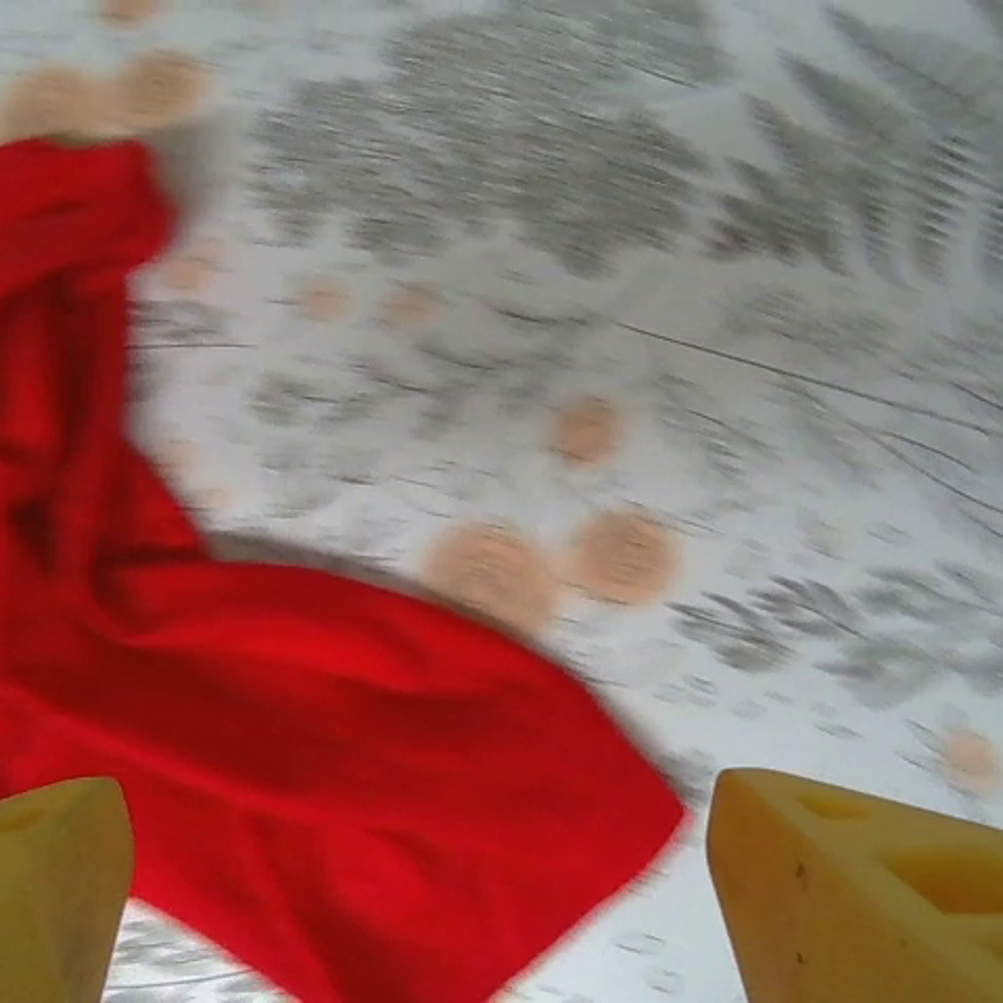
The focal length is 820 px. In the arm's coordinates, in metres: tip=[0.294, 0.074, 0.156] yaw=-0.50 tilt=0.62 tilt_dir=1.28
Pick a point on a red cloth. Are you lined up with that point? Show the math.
Red cloth: pixel (383, 803)
Where the gripper would land if it went straight down: (486, 708)
Error right in the image ≈ -0.027 m
Error up in the image ≈ -0.024 m
Image right, in the arm's axes = (cos(yaw), sin(yaw)) = (cos(-0.50), sin(-0.50)) = (0.878, -0.479)
Image up, in the arm's axes = (-sin(yaw), cos(yaw)) = (0.479, 0.878)
Move = error right × image right + error up × image up = -0.027 × (0.878, -0.479) + (-0.024) × (0.479, 0.878) = (-0.035, -0.008) m
Target = tip + move = (0.294, 0.074) + (-0.035, -0.008) = (0.259, 0.066) m
Length of the move = √((-0.035)² + (-0.008)²) = 0.036 m
Lined up (within 0.02 m)? 0.036 ≥ 0.02, so no
